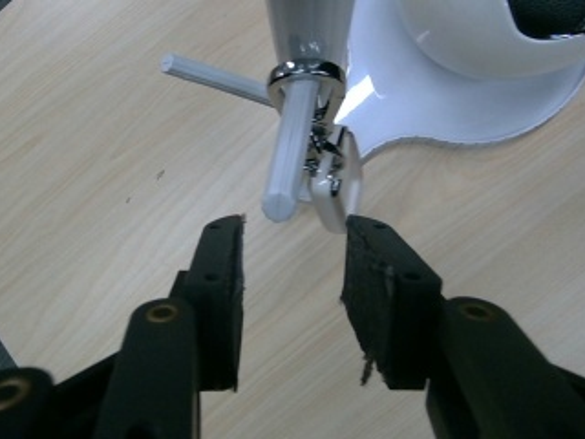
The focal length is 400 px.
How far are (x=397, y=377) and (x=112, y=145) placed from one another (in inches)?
11.91

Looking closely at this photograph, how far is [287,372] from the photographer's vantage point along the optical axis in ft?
0.967

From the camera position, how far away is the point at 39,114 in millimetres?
319

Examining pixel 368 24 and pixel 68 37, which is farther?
pixel 68 37

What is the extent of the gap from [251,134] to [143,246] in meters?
0.122

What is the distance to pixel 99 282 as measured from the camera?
1.005 feet

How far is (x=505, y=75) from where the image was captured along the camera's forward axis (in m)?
0.244

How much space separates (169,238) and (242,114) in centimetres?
11.3

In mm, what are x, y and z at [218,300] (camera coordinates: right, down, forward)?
(-14, 15, 72)

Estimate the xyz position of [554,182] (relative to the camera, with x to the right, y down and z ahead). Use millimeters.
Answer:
(185, -26, 293)

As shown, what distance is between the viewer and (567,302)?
0.943 ft

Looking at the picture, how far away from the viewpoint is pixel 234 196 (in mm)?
305

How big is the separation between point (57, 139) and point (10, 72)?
0.077 m

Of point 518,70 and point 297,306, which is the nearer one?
point 518,70

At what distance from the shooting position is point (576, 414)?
1.98 inches

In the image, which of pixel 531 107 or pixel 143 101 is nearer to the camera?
pixel 531 107

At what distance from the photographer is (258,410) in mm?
294

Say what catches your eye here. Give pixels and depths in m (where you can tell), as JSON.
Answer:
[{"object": "white peg", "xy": [286, 156], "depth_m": 0.090}, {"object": "small white clip", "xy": [339, 187]}, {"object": "chrome ring", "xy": [306, 74]}]
